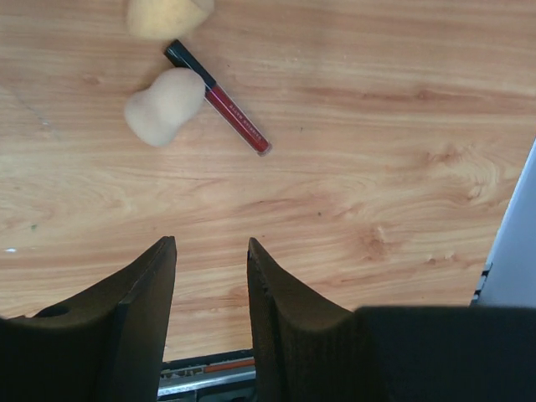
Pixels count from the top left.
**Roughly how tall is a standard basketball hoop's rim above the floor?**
About 3 metres (10 feet)

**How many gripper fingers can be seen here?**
There are two gripper fingers in view.

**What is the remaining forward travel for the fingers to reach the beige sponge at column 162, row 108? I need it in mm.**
105

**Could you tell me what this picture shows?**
A dark two-fingered gripper is held over a wood-grain surface where two pale, rounded lumps lie beside a slim tube with a black end and a dark red end.

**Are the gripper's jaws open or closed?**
Open, with a gap between them

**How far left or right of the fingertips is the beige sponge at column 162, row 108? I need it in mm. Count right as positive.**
-31

